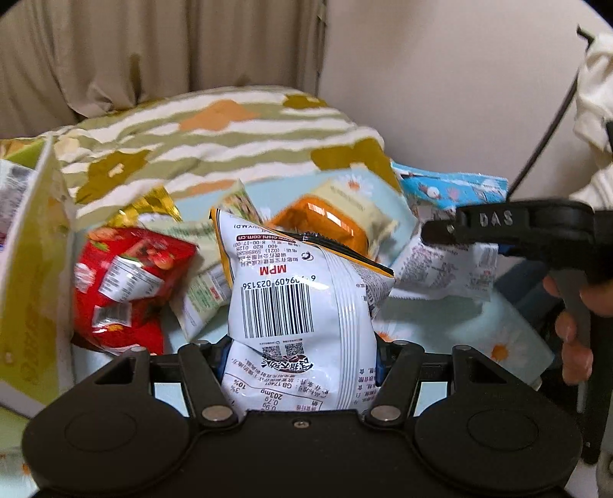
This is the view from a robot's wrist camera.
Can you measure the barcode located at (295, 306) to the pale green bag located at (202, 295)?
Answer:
roughly 0.13 m
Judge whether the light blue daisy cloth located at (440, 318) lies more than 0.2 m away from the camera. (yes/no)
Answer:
Yes.
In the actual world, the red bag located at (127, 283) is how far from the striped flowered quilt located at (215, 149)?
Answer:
I get 0.68 m.
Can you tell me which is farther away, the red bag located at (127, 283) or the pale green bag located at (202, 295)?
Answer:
Looks like the pale green bag.
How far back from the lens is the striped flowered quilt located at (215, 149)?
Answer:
Depth: 0.75 m.
